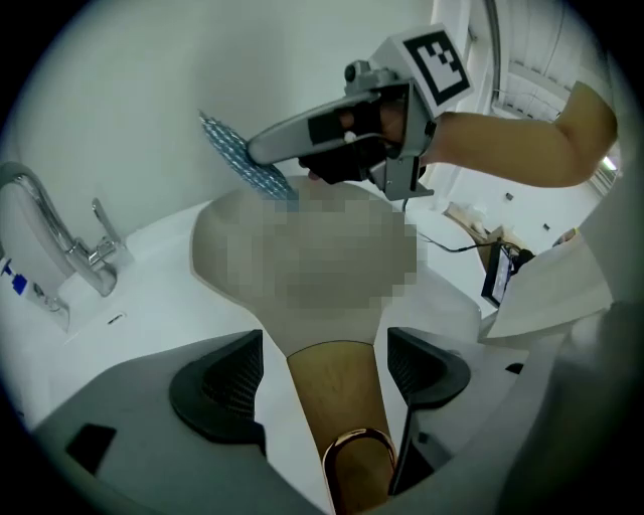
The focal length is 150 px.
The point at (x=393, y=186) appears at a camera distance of 13.5cm.
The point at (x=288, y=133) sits 8.9cm from the camera.
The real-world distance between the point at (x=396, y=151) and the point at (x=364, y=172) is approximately 4.4cm.
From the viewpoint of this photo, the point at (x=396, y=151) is 9.7cm away.
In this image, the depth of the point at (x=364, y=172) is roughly 13.9cm.
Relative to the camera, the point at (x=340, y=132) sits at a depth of 9.0cm.
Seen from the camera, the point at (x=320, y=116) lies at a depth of 8.1cm.
